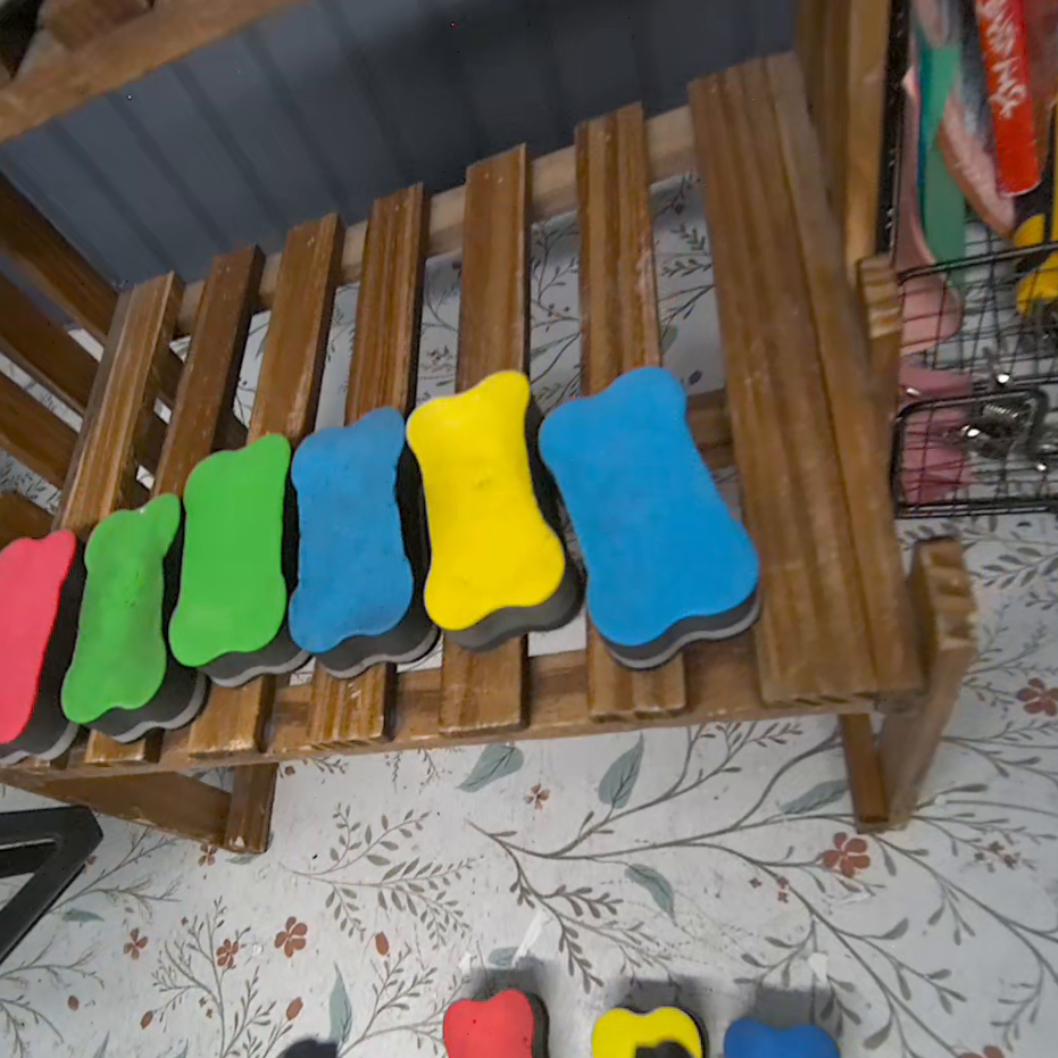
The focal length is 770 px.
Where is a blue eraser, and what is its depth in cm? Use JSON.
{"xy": [673, 560], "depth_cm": 17.7}
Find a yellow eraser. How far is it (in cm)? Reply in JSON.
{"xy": [491, 536], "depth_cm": 20.0}
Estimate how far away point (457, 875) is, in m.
0.347
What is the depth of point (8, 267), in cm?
31.4
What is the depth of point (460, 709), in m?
0.199
